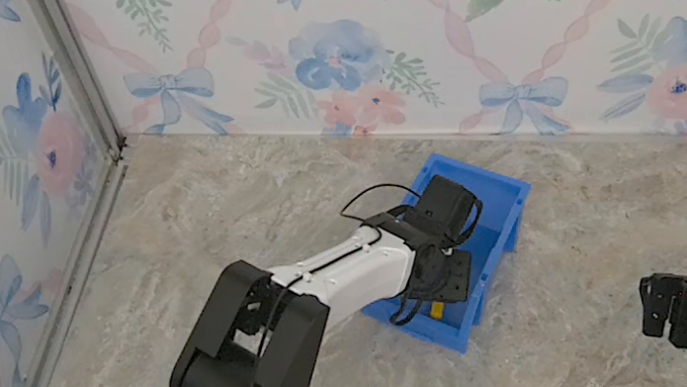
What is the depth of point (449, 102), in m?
1.21
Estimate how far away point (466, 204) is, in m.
0.84
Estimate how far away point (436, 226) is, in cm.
81.5
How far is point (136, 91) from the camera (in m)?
1.19
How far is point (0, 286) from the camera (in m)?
0.95
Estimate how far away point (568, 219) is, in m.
1.13
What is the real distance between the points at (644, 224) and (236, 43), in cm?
67.9
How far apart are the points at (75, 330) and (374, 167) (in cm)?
49.5
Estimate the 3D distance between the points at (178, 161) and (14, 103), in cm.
26.6
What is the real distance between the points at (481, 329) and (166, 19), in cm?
64.2
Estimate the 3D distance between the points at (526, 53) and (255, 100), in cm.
44.2
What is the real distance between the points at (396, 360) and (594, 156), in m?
0.49
